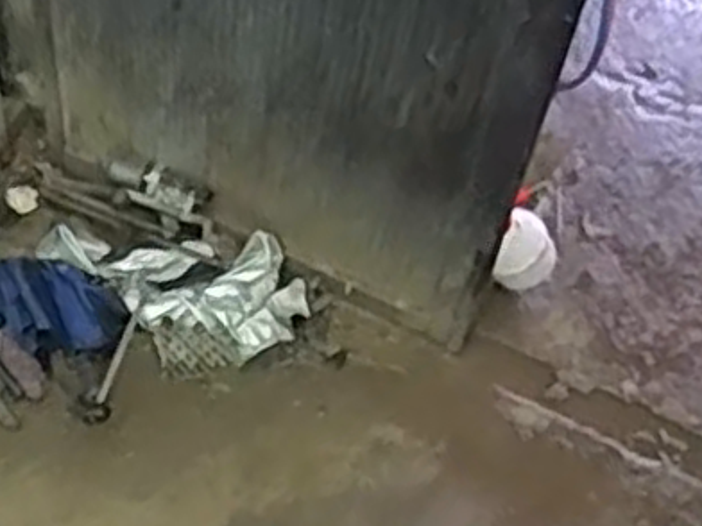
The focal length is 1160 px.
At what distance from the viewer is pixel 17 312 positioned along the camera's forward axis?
183.3cm

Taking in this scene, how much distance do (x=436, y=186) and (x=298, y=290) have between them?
32.0cm

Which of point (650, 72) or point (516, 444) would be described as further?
point (650, 72)

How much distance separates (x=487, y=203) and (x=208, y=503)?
1.979ft

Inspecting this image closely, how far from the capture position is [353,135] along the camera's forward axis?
1.77 metres

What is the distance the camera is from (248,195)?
6.432 ft

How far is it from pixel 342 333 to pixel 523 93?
540mm

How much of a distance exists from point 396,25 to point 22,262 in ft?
2.37

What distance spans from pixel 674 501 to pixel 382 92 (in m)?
0.75

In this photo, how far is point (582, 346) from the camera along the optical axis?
2.00m

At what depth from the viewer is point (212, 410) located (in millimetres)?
1837

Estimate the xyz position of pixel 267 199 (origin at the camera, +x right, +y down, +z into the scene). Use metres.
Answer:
(-0.143, -0.105, 1.954)

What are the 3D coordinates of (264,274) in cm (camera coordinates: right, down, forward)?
(-14.8, 1.9, 193.9)

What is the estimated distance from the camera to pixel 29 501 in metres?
1.69

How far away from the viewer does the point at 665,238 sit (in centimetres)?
216.3

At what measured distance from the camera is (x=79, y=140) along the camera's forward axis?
6.671 feet

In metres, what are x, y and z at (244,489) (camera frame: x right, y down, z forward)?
(-0.165, 0.349, 1.777)

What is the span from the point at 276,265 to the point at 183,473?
1.279ft

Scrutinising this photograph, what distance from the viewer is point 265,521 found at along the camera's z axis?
1752 mm
